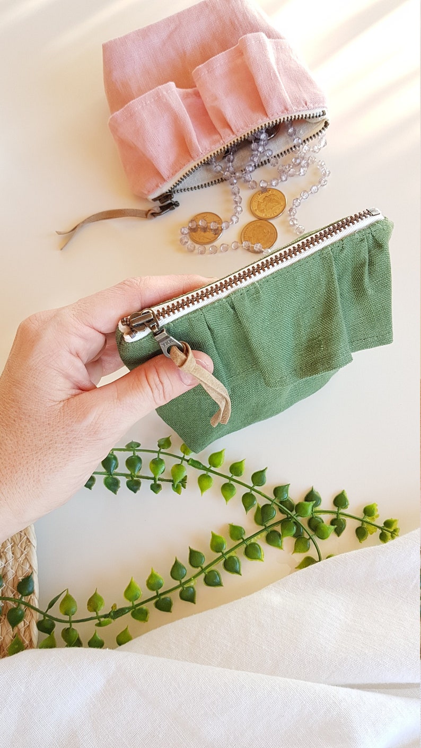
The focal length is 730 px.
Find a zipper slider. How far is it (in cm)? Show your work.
Position in the image: (154, 327)
Opposite edges: (129, 315), (183, 350)
Span in the image = sqrt((183 - 129)^2 + (350 - 315)^2) = 64 px
Actual span ≈ 2.9 cm
Depth = focal length * actual span / span in the image = 730 * 2.9 / 64 = 33.1 cm
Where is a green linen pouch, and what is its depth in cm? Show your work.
Position in the image: (276, 325)
Opposite edges: (157, 408), (388, 254)
Span in the image = sqrt((388 - 157)^2 + (408 - 254)^2) = 278 px
Actual span ≈ 13.3 cm
Depth = focal length * actual span / span in the image = 730 * 13.3 / 278 = 34.9 cm
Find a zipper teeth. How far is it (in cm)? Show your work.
Position in the image: (258, 267)
Opposite edges: (156, 316), (370, 213)
Span in the image = sqrt((370 - 156)^2 + (316 - 213)^2) = 237 px
Actual span ≈ 11.0 cm
Depth = focal length * actual span / span in the image = 730 * 11.0 / 237 = 33.9 cm
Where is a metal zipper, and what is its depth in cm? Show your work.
Position in the image: (235, 282)
Opposite edges: (123, 336), (379, 210)
Span in the image = sqrt((379 - 123)^2 + (336 - 210)^2) = 285 px
Actual span ≈ 13.1 cm
Depth = focal length * actual span / span in the image = 730 * 13.1 / 285 = 33.6 cm
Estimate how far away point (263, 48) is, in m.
0.44
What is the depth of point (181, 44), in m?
0.46
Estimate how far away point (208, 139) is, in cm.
45.3
